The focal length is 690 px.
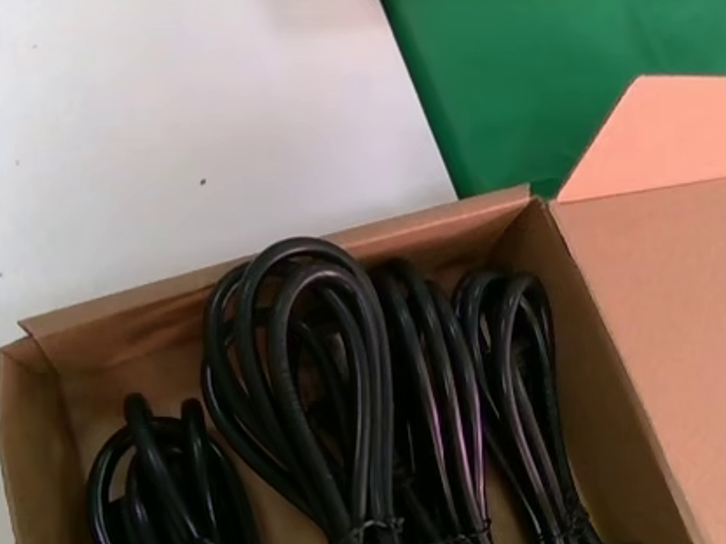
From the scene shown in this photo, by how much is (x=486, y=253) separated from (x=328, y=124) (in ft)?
0.29

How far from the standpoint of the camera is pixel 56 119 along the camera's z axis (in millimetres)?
273

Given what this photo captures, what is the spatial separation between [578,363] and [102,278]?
0.18 metres

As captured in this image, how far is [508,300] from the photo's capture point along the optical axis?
23.5 cm

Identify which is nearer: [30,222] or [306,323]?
[306,323]

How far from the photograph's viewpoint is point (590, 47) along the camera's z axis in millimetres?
342

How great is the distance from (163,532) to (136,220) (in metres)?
0.12

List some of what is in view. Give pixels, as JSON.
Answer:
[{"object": "cable bundles", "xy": [377, 450]}]

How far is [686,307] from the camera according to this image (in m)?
0.26

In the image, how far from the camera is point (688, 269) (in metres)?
0.27

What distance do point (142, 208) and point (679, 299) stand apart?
21.1 centimetres

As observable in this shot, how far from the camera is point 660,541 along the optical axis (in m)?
0.23

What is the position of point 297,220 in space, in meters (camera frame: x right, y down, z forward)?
(-0.026, -0.021, 0.280)

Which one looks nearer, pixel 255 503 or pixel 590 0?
pixel 255 503

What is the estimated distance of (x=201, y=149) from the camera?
282 millimetres

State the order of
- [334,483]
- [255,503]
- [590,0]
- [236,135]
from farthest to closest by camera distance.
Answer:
[590,0] → [236,135] → [255,503] → [334,483]

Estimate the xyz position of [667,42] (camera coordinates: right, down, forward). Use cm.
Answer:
(16.1, -12.2, 35.7)

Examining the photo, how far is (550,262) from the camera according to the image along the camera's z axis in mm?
249
